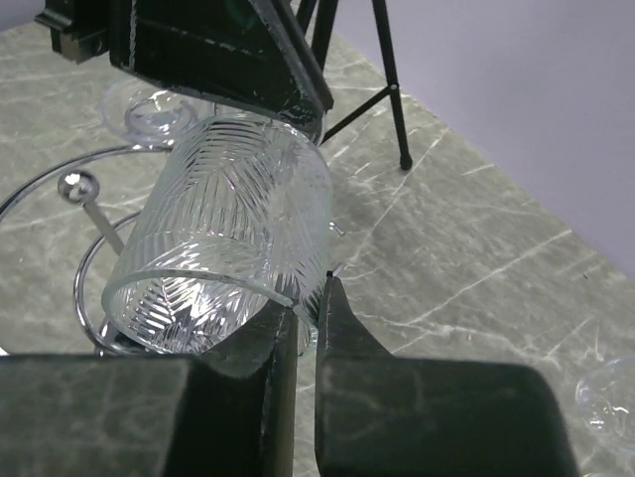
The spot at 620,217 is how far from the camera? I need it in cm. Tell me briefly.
Roughly 52.4 cm from the viewpoint.
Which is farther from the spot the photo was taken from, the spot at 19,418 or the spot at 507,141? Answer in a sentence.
The spot at 507,141 is more distant.
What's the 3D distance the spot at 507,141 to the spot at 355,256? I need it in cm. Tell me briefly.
About 30.2 cm.
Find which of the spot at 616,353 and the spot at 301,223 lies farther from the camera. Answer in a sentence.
It's the spot at 616,353.
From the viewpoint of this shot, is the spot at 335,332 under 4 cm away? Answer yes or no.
No
